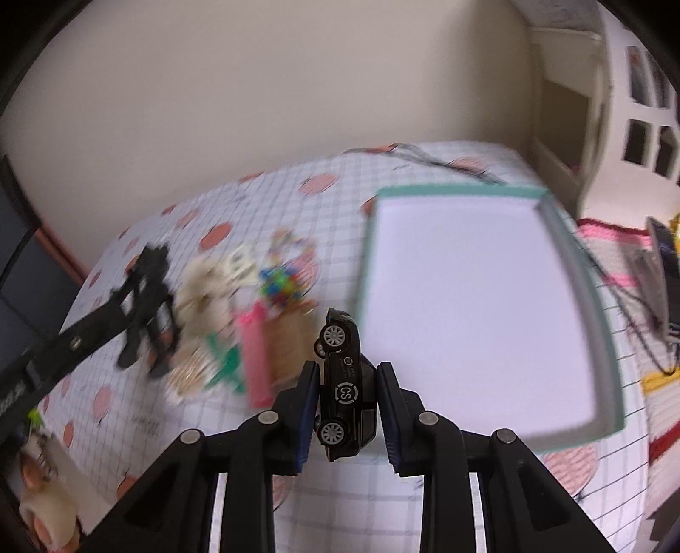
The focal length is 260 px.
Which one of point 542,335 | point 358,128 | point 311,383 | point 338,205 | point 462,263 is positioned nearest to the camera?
point 311,383

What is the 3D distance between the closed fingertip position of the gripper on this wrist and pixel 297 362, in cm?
8.1

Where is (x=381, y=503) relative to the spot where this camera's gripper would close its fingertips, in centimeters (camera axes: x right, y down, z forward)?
(2.4, 10.8, 1.5)

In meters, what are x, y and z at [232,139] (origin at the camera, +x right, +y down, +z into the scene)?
(-0.259, -0.370, 0.479)

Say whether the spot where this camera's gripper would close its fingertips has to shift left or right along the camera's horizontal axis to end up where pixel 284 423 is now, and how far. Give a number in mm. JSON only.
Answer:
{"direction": "left", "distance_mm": 21}

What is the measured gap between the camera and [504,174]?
1.075 feet

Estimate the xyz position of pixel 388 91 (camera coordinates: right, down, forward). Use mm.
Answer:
(84, -402, 382)

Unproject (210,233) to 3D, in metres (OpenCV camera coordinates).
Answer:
(-0.241, -0.119, 0.413)

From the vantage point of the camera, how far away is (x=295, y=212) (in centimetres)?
37.6

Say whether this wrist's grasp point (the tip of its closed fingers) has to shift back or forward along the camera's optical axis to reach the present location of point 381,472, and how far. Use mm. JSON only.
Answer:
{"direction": "forward", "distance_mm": 29}

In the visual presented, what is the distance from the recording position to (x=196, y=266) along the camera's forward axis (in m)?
0.28

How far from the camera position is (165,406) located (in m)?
0.23

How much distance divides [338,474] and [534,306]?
0.22m

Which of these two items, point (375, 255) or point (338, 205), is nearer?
point (375, 255)

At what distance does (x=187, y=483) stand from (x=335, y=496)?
149 millimetres

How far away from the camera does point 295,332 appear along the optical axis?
8.58 inches

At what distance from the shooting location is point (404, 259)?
0.866 ft

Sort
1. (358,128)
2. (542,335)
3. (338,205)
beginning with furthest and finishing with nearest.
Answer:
(358,128) → (338,205) → (542,335)

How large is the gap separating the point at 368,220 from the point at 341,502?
0.999ft

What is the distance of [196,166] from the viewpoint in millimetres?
530

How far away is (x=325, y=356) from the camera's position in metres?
0.11

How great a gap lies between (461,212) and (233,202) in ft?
1.36

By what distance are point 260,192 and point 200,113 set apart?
281mm

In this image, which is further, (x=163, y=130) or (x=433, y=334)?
(x=163, y=130)

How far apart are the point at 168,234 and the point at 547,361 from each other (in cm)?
68.2

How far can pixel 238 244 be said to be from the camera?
0.36m

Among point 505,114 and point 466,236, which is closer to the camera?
point 466,236
